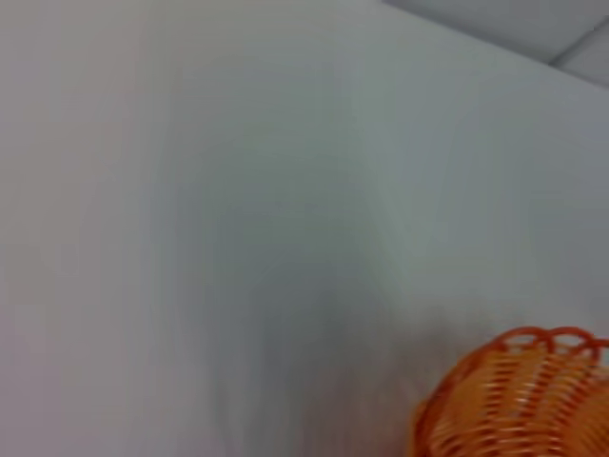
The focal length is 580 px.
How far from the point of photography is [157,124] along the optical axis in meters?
0.233

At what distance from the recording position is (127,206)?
0.210 metres

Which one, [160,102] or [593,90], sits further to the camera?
[593,90]

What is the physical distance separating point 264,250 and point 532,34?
31.1cm

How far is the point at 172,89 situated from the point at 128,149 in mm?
39

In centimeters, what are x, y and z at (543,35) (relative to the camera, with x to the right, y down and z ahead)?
(18.2, -14.6, 43.5)

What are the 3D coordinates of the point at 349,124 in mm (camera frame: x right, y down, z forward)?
(27, -56, 302)

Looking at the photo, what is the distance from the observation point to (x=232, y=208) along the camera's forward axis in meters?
0.237

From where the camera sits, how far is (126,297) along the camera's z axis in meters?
0.197

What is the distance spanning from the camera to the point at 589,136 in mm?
449

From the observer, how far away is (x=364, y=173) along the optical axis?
0.292 metres

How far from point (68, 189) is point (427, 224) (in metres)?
0.177

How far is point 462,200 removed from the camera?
1.072 feet

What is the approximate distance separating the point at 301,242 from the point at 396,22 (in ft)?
0.625

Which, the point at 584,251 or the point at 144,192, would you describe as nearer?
the point at 144,192

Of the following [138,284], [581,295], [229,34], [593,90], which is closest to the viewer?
[138,284]

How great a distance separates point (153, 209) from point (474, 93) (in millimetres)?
252

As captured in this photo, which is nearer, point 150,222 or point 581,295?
point 150,222

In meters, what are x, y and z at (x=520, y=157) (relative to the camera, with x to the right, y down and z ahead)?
(0.144, -0.048, 0.380)

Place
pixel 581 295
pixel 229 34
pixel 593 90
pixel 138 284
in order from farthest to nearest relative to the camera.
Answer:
pixel 593 90 > pixel 581 295 > pixel 229 34 > pixel 138 284

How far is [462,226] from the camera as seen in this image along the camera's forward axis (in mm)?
317

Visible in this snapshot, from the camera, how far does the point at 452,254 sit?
302 millimetres

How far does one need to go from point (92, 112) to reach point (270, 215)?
8.1 centimetres
